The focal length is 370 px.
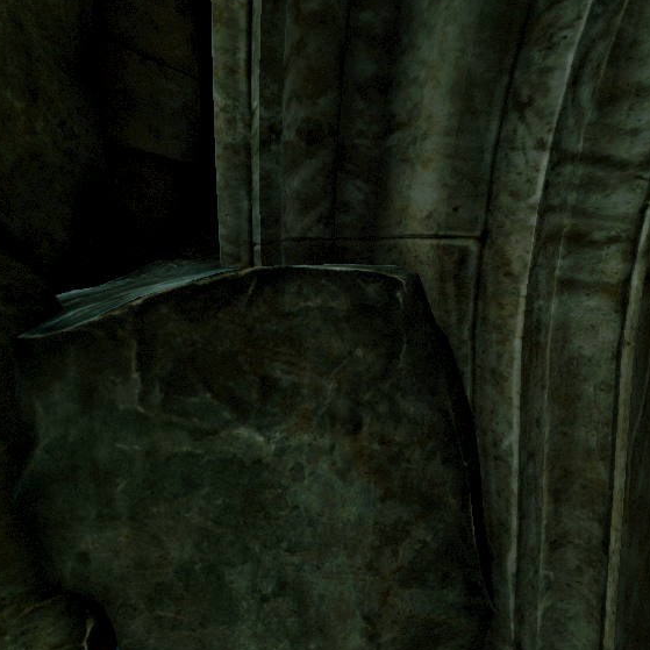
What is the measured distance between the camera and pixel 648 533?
97 centimetres

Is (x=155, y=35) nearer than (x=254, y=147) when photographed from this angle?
No

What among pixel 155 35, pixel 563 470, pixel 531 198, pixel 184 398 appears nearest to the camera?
pixel 184 398

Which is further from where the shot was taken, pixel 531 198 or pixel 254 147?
pixel 254 147

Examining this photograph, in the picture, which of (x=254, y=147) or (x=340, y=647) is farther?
(x=254, y=147)

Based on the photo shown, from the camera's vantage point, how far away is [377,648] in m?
0.99

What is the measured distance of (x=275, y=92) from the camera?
112 centimetres

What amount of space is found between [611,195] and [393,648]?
131 centimetres

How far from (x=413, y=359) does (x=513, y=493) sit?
486mm

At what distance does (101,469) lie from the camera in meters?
0.83

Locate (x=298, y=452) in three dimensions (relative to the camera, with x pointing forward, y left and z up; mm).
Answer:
(886, 65, -311)

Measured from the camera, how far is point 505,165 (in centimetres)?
99

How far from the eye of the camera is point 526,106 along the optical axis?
0.93 metres

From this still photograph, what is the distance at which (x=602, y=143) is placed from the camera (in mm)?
873

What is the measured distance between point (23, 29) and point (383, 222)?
112cm

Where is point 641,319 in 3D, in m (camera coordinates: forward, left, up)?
(0.87, -0.73, 0.01)

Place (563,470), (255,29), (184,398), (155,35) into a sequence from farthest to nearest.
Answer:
(155,35) > (255,29) > (563,470) > (184,398)

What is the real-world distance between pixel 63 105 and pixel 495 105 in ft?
4.04

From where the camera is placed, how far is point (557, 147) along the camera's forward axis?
889 mm

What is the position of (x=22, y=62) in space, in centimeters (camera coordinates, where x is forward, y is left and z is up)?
(103, 82, 71)

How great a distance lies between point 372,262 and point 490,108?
0.50 m

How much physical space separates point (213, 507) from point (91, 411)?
357mm

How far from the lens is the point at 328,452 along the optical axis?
35.5 inches
